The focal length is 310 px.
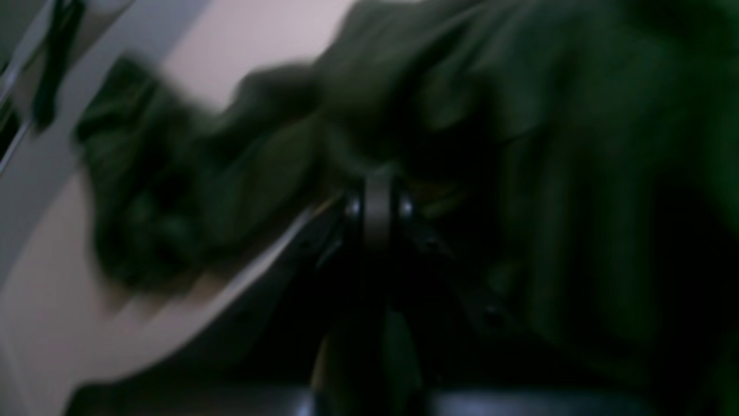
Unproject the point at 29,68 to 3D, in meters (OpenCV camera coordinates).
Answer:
(-0.298, -0.123, 0.262)

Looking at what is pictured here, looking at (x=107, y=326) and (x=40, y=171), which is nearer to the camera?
(x=107, y=326)

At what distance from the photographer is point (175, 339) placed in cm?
16.0

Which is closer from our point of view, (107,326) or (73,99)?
(107,326)

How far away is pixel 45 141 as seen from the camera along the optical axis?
23.5cm

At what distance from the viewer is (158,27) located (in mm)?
207

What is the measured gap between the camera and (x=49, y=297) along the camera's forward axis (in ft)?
0.66

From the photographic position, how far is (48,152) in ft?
0.76

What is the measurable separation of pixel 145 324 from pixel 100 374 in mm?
44

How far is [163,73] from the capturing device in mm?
196

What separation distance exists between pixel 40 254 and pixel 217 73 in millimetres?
184

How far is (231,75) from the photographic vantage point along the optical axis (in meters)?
0.18

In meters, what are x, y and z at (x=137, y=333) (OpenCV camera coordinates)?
(-0.130, 0.066, 0.170)

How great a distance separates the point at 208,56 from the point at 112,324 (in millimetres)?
165

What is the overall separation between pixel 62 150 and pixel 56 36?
0.11m

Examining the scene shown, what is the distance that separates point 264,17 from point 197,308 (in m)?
0.16

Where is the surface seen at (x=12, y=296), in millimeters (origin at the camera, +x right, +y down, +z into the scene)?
(-260, 61, 218)

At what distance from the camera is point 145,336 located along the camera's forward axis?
167 mm

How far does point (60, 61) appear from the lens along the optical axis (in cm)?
24.5

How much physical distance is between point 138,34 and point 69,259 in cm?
15.8
